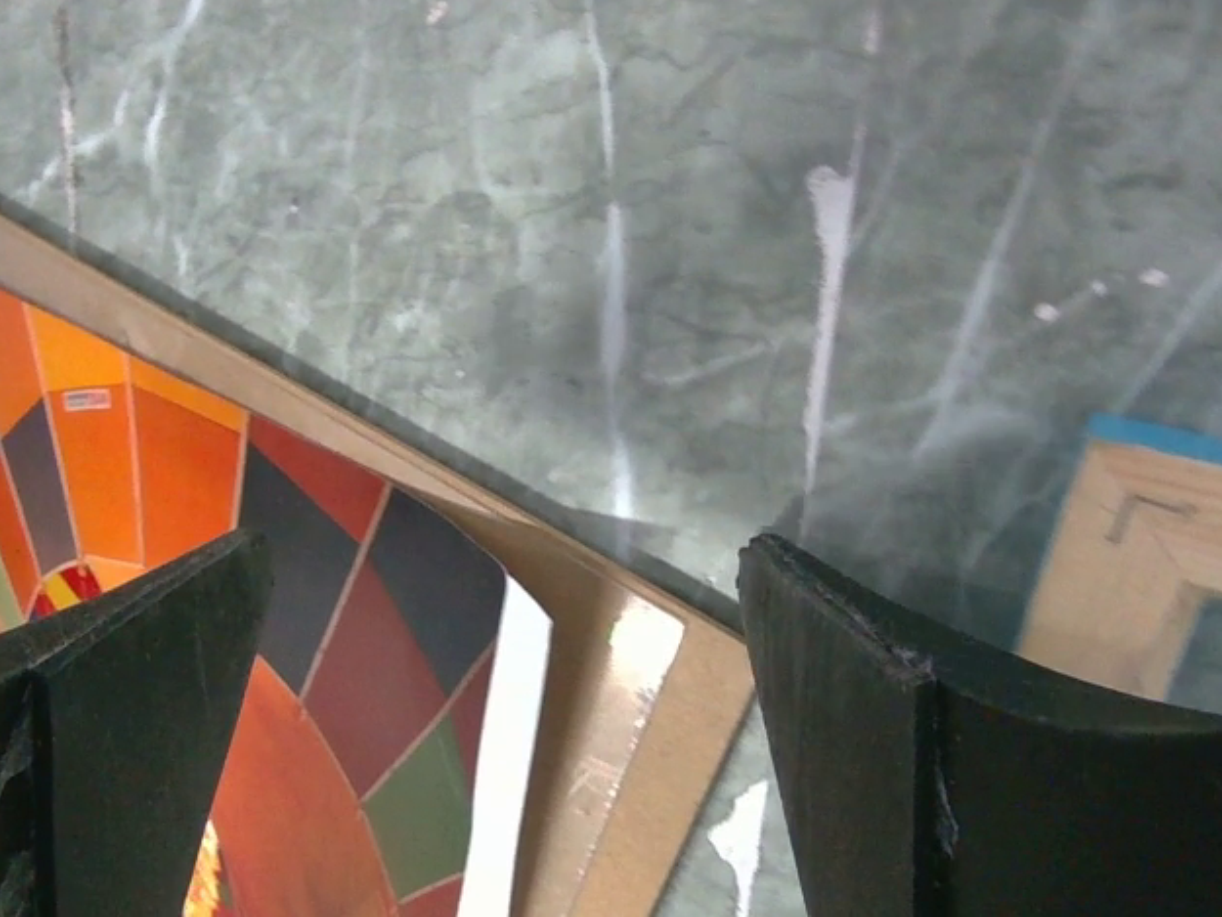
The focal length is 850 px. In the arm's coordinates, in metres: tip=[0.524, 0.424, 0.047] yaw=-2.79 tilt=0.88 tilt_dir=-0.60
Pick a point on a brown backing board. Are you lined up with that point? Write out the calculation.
Brown backing board: pixel (581, 585)
Spot straight below the gripper: (588, 515)
Offset right in the picture ≈ 0.000 m
Offset up in the picture ≈ -0.014 m
Picture right, in the arm's axes = (cos(yaw), sin(yaw)) = (cos(-2.79), sin(-2.79)) = (-0.939, -0.344)
Picture up, in the arm's axes = (-sin(yaw), cos(yaw)) = (0.344, -0.939)
Move = offset right * picture right + offset up * picture up = 0.000 * (-0.939, -0.344) + (-0.014) * (0.344, -0.939) = (-0.005, 0.013) m
Target = tip + move = (0.524, 0.424) + (-0.005, 0.013) = (0.519, 0.437) m
Length of the move = sqrt((-0.005)^2 + 0.013^2) = 0.014 m
Lined up (within 0.02 m)? 0.014 < 0.02, so yes
